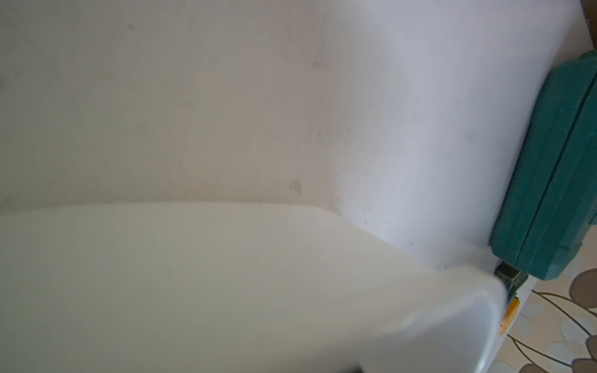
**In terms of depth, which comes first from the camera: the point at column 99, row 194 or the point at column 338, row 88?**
The point at column 99, row 194.

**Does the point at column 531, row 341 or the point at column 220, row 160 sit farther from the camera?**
The point at column 531, row 341.

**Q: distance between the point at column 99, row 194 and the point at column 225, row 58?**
~50 millimetres.

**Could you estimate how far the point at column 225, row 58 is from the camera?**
~63 millimetres.

